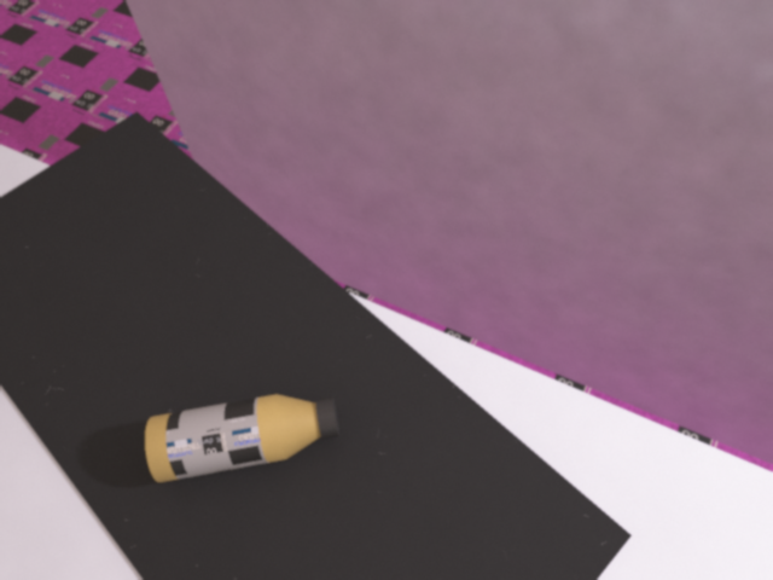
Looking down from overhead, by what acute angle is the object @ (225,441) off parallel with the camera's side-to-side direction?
about 10°
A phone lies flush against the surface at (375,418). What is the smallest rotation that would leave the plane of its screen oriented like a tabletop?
about 0°
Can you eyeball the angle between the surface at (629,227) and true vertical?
about 0°
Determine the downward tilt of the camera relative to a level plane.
about 58°
